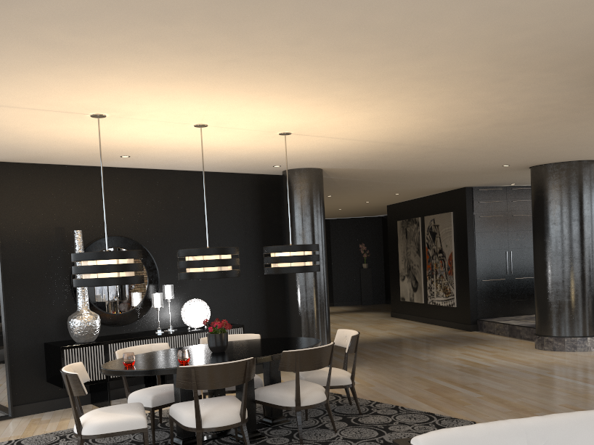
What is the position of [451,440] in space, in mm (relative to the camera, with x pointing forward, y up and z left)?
(2556, -892, -635)

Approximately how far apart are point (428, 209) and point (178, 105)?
9.47 metres

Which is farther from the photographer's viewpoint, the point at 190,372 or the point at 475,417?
the point at 475,417

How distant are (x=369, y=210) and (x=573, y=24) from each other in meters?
13.9

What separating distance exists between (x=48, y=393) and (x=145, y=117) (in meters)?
3.57

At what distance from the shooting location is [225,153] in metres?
7.13

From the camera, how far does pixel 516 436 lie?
262cm

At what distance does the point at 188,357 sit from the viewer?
195 inches

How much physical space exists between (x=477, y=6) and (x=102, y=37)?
1.89 metres

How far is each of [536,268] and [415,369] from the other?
264 cm

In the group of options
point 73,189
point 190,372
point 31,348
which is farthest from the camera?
point 73,189

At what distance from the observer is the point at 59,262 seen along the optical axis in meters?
7.15

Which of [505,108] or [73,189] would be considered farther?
[73,189]

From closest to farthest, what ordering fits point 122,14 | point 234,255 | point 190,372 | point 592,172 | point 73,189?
point 122,14 → point 190,372 → point 73,189 → point 234,255 → point 592,172

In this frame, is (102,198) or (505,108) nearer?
(505,108)

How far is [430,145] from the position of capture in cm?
730

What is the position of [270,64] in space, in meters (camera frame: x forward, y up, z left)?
(4.02, 0.95, 0.16)

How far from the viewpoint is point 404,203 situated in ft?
48.4

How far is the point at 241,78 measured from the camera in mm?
4296

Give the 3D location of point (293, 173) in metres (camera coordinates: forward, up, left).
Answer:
(8.59, 0.63, 0.05)

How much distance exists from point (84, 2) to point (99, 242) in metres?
4.80

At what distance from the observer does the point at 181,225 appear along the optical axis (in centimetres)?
811

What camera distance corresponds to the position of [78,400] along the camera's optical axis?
16.4ft
